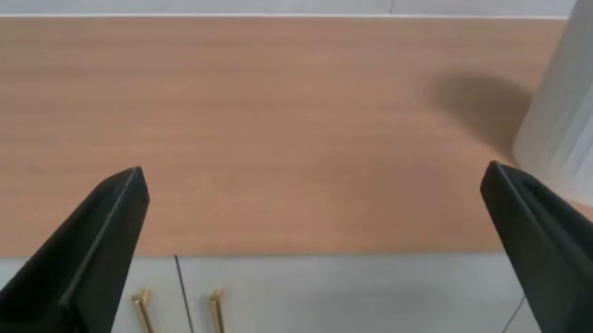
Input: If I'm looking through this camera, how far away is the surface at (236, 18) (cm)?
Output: about 88.0 cm
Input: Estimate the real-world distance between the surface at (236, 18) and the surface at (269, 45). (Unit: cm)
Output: about 14.2 cm
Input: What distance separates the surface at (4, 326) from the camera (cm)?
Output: about 7.2 cm
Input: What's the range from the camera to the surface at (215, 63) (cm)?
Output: about 71.6 cm
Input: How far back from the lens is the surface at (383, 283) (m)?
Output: about 0.482 m
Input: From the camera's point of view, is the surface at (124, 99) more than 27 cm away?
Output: yes
